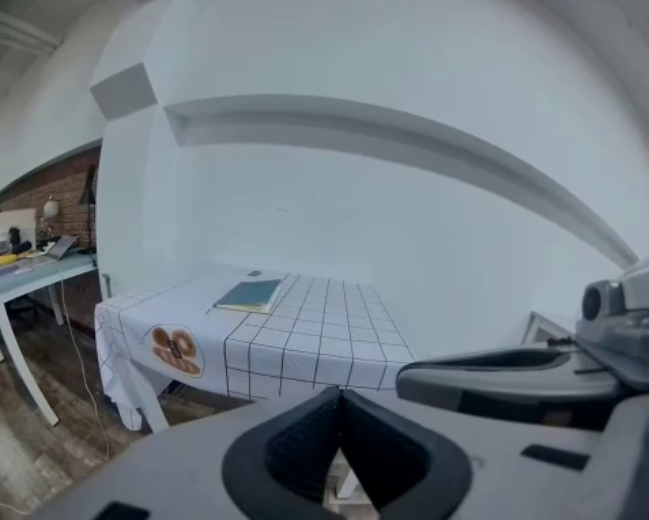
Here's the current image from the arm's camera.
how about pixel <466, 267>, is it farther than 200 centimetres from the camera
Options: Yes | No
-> No
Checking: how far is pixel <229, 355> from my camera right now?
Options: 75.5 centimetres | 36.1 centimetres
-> 36.1 centimetres
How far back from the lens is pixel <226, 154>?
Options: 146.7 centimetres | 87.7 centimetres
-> 87.7 centimetres
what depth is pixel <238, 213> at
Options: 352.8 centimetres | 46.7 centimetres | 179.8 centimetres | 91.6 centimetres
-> 91.6 centimetres
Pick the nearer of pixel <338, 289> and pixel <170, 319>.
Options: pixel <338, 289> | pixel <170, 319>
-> pixel <170, 319>
